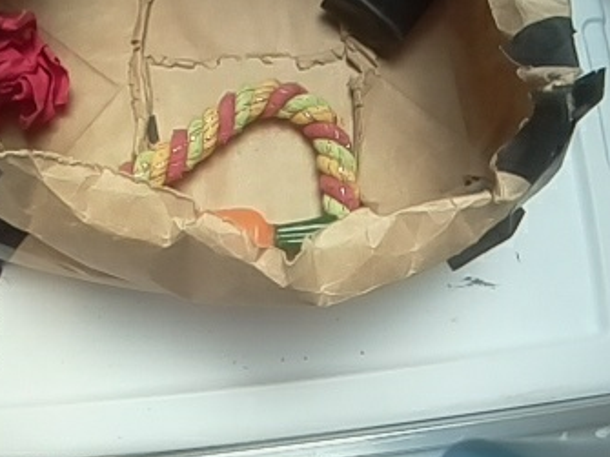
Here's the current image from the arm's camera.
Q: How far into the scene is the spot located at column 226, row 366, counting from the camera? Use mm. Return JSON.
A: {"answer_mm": 280}
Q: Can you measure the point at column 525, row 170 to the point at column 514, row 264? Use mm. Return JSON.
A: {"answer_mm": 109}
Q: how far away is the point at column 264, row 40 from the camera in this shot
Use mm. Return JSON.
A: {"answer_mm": 311}
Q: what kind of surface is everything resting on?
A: it's all resting on a smooth white surface.
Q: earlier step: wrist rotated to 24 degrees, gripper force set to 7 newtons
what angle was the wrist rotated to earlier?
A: 24 degrees
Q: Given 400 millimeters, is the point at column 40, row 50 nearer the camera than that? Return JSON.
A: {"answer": true}
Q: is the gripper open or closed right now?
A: i can't tell, since the gripper's fingers aren't clearly visible in this photo.
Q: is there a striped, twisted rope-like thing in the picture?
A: yes, there's a twisted rope-like thing with striped colours.
